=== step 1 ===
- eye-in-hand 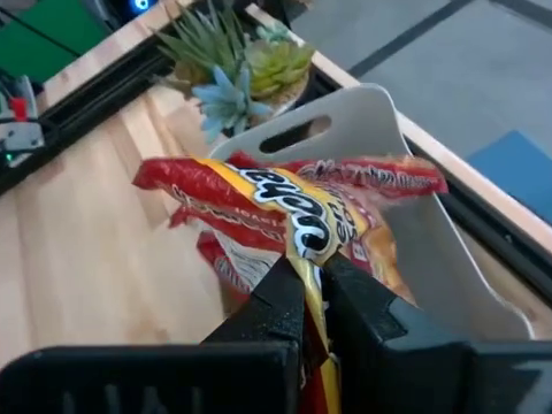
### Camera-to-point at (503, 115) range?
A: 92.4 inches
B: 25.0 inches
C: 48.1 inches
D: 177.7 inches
C

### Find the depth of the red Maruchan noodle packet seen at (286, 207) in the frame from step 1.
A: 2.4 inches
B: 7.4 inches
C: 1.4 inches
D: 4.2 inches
D

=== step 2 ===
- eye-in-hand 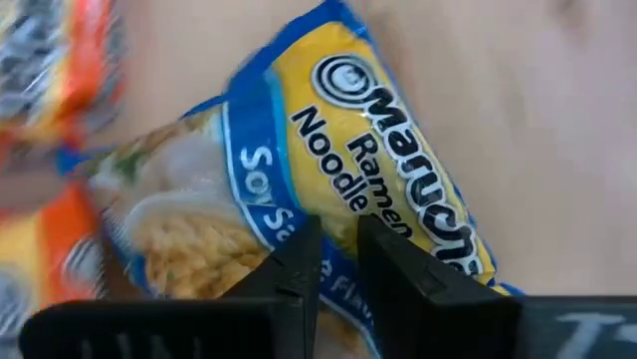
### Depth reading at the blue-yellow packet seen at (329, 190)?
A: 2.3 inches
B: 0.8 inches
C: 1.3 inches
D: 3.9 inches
D

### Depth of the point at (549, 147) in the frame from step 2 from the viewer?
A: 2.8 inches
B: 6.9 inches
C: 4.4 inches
C

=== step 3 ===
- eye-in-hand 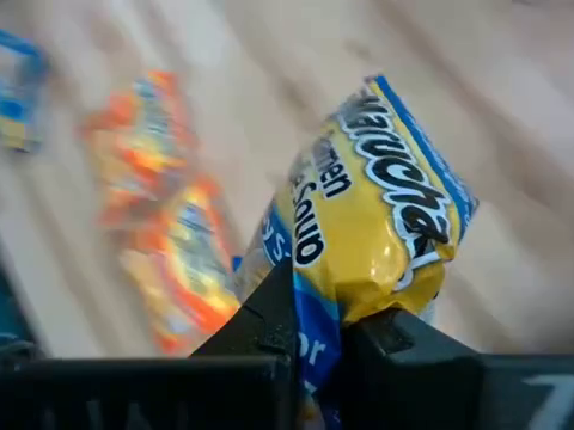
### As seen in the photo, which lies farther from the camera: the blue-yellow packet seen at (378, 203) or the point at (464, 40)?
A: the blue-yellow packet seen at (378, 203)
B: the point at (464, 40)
B

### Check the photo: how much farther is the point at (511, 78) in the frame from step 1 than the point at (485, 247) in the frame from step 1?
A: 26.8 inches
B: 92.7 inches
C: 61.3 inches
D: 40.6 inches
D

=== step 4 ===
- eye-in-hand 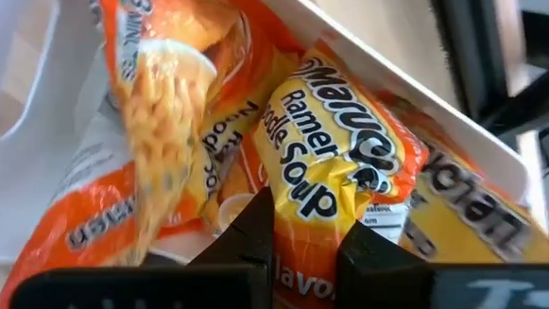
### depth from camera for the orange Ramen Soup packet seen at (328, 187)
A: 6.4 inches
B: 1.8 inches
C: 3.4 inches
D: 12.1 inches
C

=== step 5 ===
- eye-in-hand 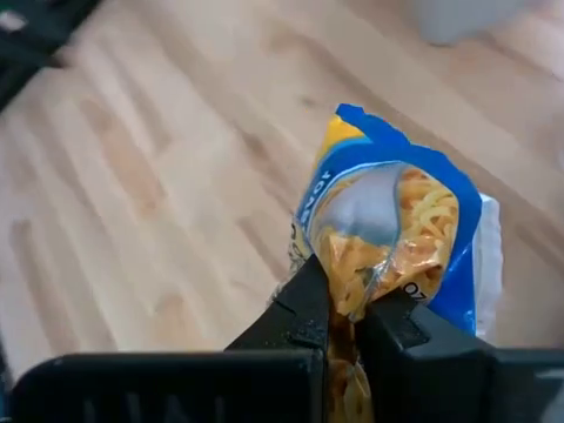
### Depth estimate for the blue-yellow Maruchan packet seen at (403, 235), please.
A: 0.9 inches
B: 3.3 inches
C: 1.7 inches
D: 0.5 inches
B

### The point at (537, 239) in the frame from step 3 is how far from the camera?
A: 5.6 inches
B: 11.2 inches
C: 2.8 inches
B

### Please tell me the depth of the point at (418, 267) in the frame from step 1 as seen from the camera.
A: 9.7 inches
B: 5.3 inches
A

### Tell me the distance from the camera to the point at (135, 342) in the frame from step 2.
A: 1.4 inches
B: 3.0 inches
A

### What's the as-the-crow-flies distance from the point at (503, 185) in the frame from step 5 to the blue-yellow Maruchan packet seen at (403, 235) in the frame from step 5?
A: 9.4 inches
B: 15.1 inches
A

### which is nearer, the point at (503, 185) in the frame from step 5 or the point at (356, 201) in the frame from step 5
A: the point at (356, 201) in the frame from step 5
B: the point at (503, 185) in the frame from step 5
A

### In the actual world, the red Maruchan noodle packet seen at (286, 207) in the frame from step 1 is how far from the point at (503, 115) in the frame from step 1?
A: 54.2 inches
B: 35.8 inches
A

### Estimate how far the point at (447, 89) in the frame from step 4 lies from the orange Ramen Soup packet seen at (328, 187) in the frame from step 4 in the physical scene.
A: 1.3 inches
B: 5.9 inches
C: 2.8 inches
B

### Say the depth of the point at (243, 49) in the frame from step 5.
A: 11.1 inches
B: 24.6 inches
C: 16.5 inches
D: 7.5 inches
C

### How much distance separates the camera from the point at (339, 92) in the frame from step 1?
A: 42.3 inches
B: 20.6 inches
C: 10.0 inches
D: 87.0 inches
C

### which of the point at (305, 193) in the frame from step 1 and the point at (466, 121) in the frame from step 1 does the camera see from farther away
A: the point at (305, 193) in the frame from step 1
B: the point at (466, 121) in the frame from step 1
B

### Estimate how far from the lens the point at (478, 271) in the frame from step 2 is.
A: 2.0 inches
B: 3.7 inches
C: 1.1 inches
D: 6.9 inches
B

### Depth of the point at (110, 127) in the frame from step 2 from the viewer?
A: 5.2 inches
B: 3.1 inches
A

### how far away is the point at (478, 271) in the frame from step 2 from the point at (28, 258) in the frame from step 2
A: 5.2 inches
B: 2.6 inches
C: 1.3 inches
A

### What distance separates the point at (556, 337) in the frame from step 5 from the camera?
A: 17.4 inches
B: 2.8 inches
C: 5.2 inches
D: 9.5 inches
D

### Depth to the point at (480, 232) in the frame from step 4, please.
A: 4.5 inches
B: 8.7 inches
A

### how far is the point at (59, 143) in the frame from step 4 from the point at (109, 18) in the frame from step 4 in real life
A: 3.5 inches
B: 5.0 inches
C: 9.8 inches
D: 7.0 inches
B

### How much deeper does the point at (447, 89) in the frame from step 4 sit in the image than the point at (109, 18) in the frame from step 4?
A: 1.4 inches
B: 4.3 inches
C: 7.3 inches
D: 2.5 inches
B

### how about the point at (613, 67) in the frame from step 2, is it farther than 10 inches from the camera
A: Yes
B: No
B

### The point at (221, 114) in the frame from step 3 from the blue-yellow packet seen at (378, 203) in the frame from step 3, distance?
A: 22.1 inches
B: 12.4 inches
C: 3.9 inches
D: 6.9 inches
B

